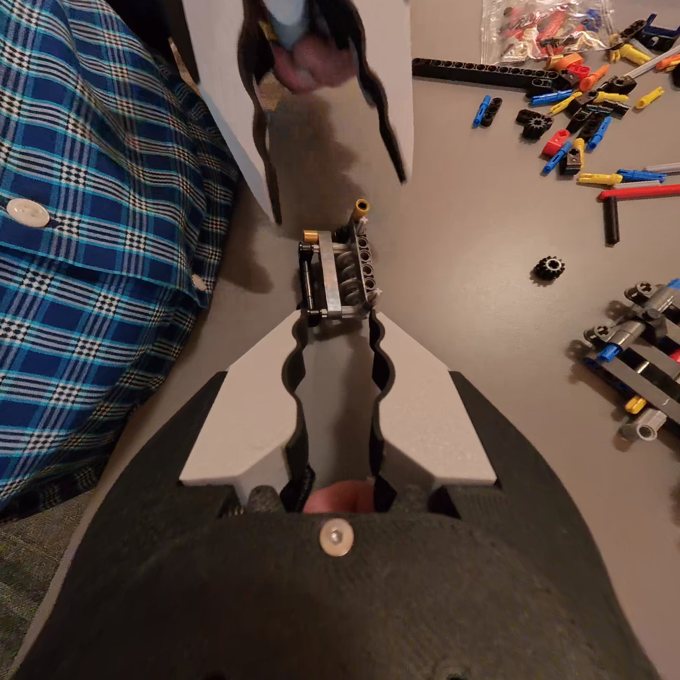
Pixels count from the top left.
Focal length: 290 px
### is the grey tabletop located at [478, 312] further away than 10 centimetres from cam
yes

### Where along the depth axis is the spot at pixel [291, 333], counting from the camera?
around 11.2 centimetres

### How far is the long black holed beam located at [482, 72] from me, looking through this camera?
around 20.8 centimetres

